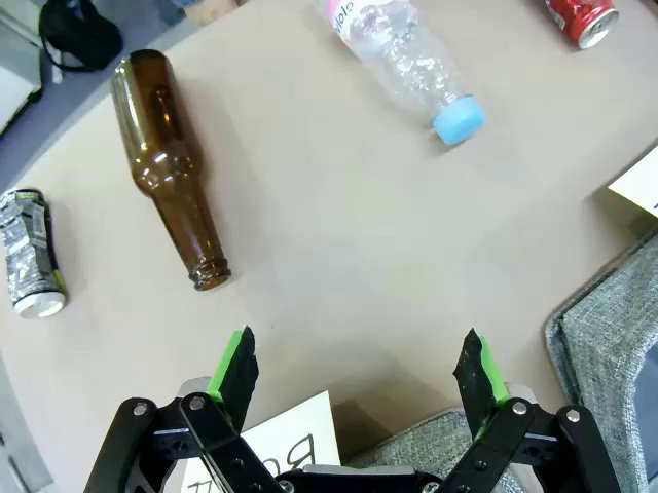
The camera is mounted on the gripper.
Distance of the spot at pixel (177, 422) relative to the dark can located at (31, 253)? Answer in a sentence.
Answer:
Taking depth into account, the dark can located at (31, 253) and the spot at pixel (177, 422) are 0.261 m apart.
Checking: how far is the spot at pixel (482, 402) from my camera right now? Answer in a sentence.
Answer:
The spot at pixel (482, 402) lies at roughly 0.110 m from the camera.
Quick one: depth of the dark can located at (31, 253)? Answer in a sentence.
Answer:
The dark can located at (31, 253) has a depth from the camera of 0.245 m.
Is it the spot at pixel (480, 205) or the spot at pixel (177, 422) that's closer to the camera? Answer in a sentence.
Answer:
The nearer to the camera, of the spot at pixel (480, 205) and the spot at pixel (177, 422), is the spot at pixel (177, 422).
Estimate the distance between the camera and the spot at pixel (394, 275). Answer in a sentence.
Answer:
The spot at pixel (394, 275) lies at roughly 0.239 m from the camera.
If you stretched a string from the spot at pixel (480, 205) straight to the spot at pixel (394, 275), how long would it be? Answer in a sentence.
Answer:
The straight-line distance between the spot at pixel (480, 205) and the spot at pixel (394, 275) is 0.075 m.
